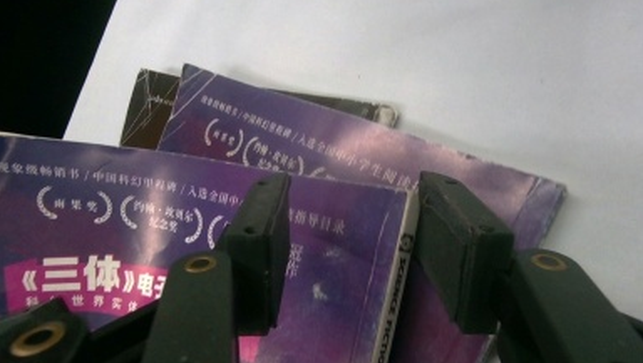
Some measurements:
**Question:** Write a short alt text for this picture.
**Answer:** A black gripper is positioned over overlapping purple books with Chinese text on a white surface.

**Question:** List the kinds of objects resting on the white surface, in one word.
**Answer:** Books

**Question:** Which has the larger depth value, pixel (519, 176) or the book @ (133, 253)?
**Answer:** The book @ (133, 253).

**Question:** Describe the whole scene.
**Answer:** Two purple books with Chinese text on their covers lie overlapping on a white surface, with a darker item partly hidden beneath them. The black fingers of a gripper reach in from the bottom of the view, on either side of the nearer book's spine. The top left corner of the picture is black.

